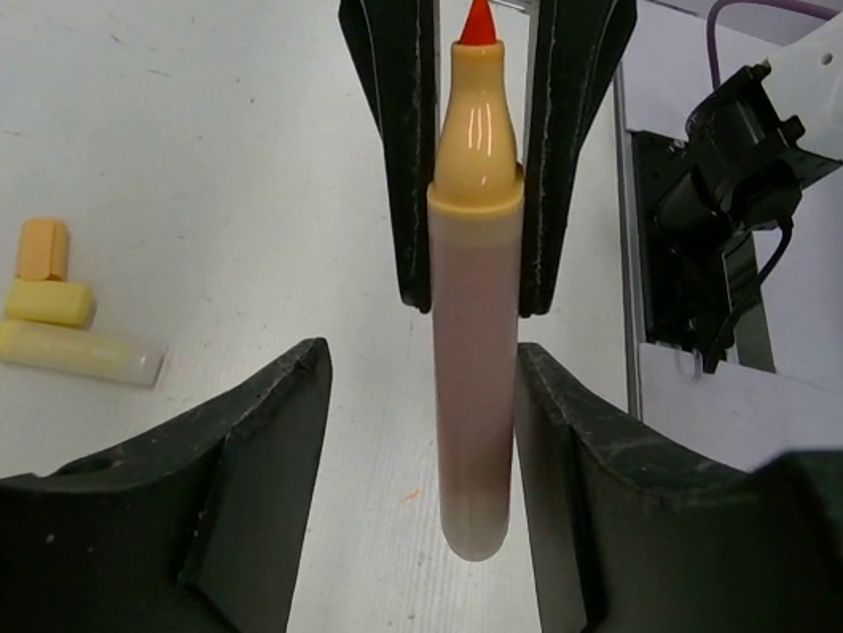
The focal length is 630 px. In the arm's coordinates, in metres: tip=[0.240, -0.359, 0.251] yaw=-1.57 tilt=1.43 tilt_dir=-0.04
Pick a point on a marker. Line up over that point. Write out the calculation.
Marker: pixel (475, 192)
Where the gripper would land: (418, 355)
Gap right in the picture ≈ -0.007 m (measured parallel to the ground, though from here the point appears right of the landing spot)
Gap up in the picture ≈ -0.007 m (measured parallel to the ground, though from here the point appears above the landing spot)
Picture right, in the arm's axes = (cos(yaw), sin(yaw)) = (cos(-1.57), sin(-1.57)) = (0.001, -1.000)
Picture up, in the arm's axes = (-sin(yaw), cos(yaw)) = (1.000, 0.001)
Move = gap right × picture right + gap up × picture up = -0.007 × (0.001, -1.000) + (-0.007) × (1.000, 0.001) = (-0.007, 0.007) m
Target = tip + move = (0.240, -0.359) + (-0.007, 0.007) = (0.233, -0.352) m
Length of the move = √((-0.007)² + 0.007²) = 0.010 m
Lined up to begin with (within 0.02 m)? 0.010 < 0.02, so yes
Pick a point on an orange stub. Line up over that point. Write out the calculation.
Orange stub: pixel (43, 235)
Where the gripper would land: (418, 355)
Gap right in the picture ≈ -0.181 m
Gap up in the picture ≈ 0.146 m
Picture right, in the arm's axes = (cos(yaw), sin(yaw)) = (cos(-1.57), sin(-1.57)) = (0.001, -1.000)
Picture up, in the arm's axes = (-sin(yaw), cos(yaw)) = (1.000, 0.001)
Move = gap right × picture right + gap up × picture up = -0.181 × (0.001, -1.000) + 0.146 × (1.000, 0.001) = (0.146, 0.181) m
Target = tip + move = (0.240, -0.359) + (0.146, 0.181) = (0.386, -0.178) m
Length of the move = √(0.146² + 0.181²) = 0.233 m
Lined up to begin with (within 0.02 m)? 0.233 ≥ 0.02, so no
